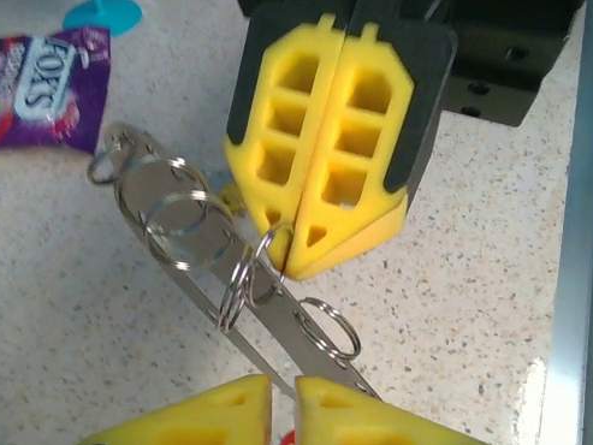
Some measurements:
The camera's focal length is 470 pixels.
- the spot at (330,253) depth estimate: 0.12 meters
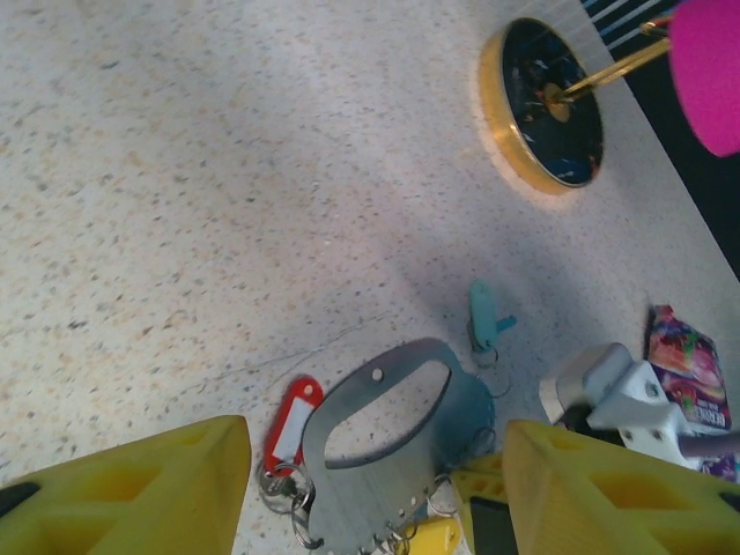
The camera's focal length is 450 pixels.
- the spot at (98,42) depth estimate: 0.21 meters
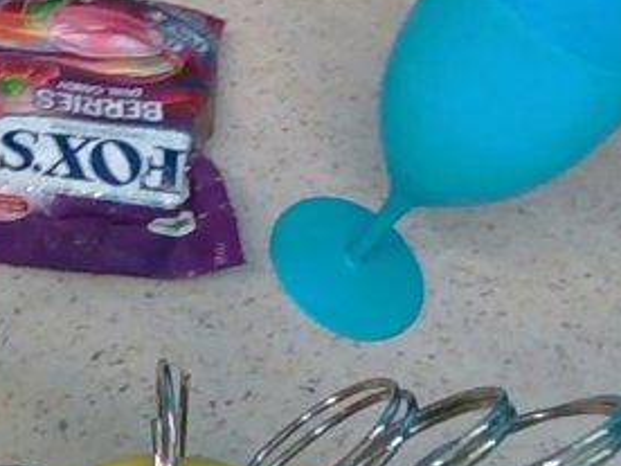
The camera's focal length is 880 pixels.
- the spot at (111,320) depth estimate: 0.34 meters
